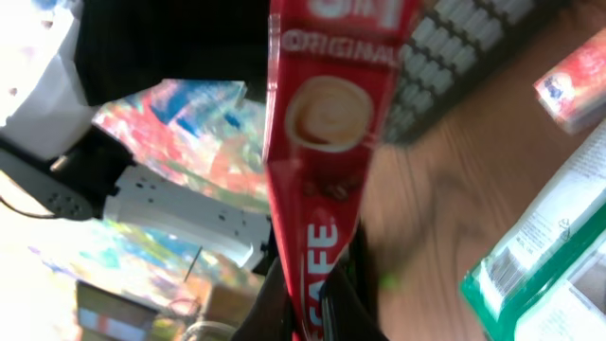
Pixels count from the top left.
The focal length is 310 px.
**Question:** What would you say the width of the barcode is (inches)? A rough figure will do.
**Answer:** 1 inch

